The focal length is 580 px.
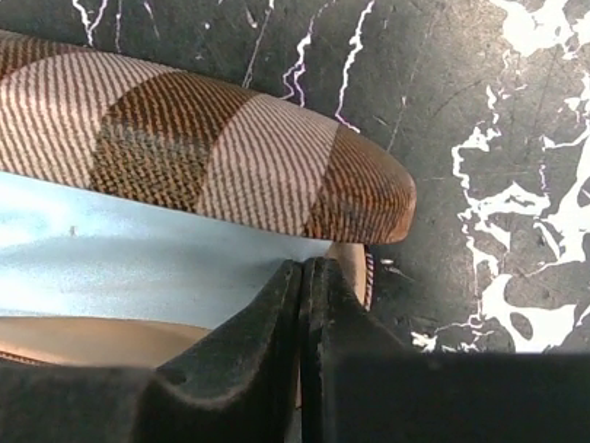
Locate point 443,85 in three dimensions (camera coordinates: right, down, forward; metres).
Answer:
(0.038, -0.035, 0.144)

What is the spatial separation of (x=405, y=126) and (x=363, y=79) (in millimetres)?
16

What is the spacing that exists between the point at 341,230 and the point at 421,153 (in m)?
0.053

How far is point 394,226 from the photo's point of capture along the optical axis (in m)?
0.114

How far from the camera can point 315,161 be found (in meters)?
0.106

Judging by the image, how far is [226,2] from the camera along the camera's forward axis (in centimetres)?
14.5

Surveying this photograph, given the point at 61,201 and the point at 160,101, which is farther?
the point at 61,201

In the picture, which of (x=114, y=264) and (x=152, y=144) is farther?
(x=114, y=264)

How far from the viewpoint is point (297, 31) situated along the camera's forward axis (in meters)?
0.145

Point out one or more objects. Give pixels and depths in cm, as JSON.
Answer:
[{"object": "cloth", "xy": [59, 249], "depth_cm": 15.5}]

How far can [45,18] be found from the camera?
153 millimetres

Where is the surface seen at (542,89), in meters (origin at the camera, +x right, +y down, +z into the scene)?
(0.063, -0.034, 0.140)

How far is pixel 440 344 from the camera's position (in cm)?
16.6

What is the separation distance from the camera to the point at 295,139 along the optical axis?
108mm

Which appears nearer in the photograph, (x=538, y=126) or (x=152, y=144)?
(x=152, y=144)

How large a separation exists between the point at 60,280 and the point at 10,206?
2.3cm

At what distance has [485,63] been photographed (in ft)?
0.461

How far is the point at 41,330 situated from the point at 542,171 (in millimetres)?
139
